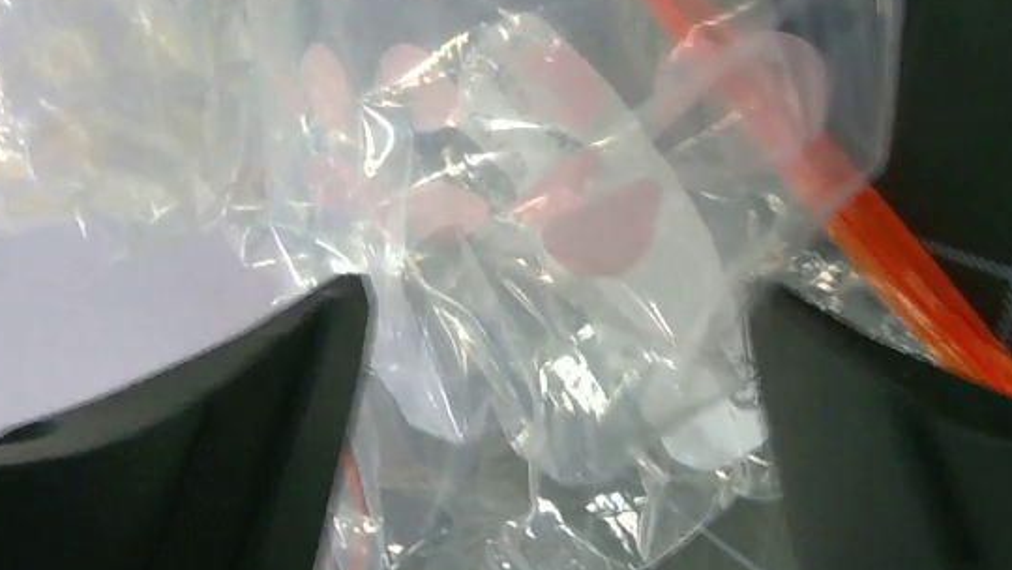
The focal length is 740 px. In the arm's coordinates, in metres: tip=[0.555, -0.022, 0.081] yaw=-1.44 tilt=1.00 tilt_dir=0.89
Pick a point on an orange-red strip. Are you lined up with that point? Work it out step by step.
Orange-red strip: pixel (761, 104)
Spot straight below the gripper: (696, 247)
Error right in the picture: about 0.013 m
Error up in the picture: about 0.036 m
Picture right, in the arm's axes = (cos(yaw), sin(yaw)) = (cos(-1.44), sin(-1.44)) = (0.130, -0.991)
Picture up, in the arm's axes = (-sin(yaw), cos(yaw)) = (0.991, 0.130)
Move = error right * picture right + error up * picture up = 0.013 * (0.130, -0.991) + 0.036 * (0.991, 0.130) = (0.037, -0.008) m
Target = tip + move = (0.555, -0.022) + (0.037, -0.008) = (0.592, -0.030) m
Length of the move = sqrt(0.037^2 + (-0.008)^2) = 0.038 m
Lined up (within 0.02 m)? 0.038 >= 0.02, so no
